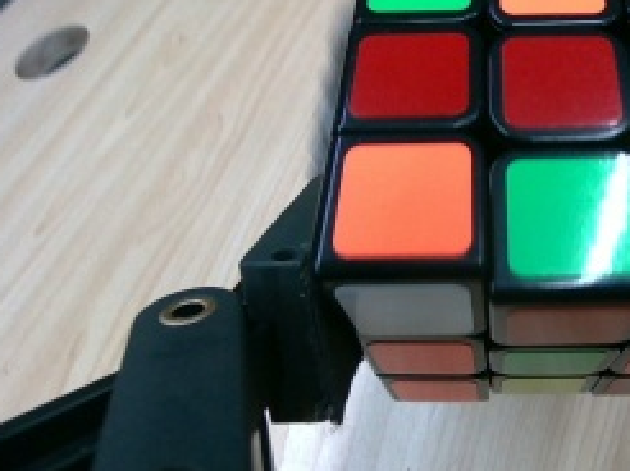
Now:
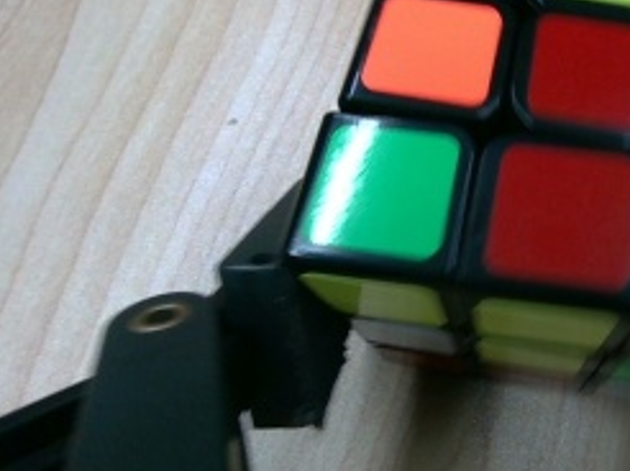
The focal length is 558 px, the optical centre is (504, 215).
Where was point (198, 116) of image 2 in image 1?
[384, 466]
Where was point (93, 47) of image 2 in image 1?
hidden
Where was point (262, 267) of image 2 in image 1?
on the gripper
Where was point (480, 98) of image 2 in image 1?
moved
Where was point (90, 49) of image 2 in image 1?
hidden
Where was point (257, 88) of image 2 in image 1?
[422, 438]
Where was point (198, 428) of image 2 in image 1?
on the gripper
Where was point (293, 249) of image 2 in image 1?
on the gripper
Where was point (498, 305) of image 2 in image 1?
on the gripper
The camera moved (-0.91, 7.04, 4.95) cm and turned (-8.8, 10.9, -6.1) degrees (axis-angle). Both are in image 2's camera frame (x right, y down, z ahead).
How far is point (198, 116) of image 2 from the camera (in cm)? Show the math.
Same point in image 1: (384, 466)
Lens distortion: small
Without the rotation = (384, 466) rotated by (8.8, -10.9, 6.1) degrees = (254, 362)
Shift in y = 362 − 116 = 246 px
Pixels from centre = 362 − 215 = 147 px
Depth = (focal length × move down − pixels from centre × move ahead) ÷ shift = (558 × 7.04 − 147 × 4.95) ÷ 246 = (3928.32 − 727.65) ÷ 246 = 3200.67 ÷ 246 = 13.0 cm
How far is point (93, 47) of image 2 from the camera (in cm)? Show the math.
Same point in image 1: hidden, so can't triangulate
Depth ≈ 13.5 cm
